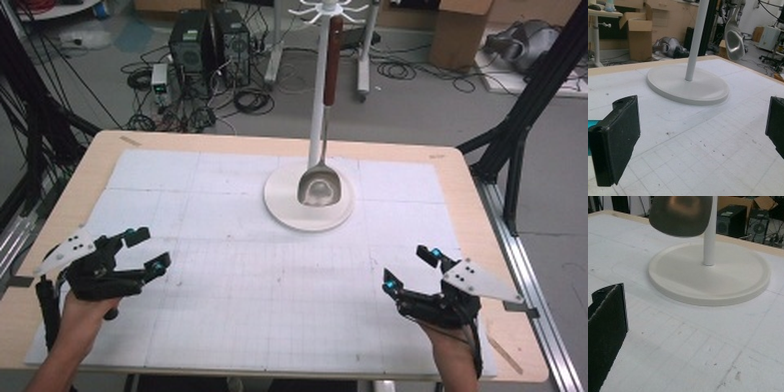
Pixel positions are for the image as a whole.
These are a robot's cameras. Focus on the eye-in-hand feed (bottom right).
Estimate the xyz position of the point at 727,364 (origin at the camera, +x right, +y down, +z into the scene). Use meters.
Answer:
(0.043, 0.073, 0.233)

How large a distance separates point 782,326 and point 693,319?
4.35 inches

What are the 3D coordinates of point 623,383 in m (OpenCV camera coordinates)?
(-0.060, 0.085, 0.216)

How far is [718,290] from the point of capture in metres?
0.324

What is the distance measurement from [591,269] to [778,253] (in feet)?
1.259

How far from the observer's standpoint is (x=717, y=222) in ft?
5.736

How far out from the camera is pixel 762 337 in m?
0.262

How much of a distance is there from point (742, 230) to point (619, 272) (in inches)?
66.28

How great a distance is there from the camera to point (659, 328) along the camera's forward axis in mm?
276

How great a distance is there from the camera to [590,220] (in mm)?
649

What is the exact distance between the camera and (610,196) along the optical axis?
1555 mm

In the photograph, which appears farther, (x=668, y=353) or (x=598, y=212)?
(x=598, y=212)

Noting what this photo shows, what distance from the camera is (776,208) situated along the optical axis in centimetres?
279.2

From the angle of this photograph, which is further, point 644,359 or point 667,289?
point 667,289

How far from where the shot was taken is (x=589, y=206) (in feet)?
6.997

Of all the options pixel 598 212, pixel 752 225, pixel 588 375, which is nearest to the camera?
pixel 588 375
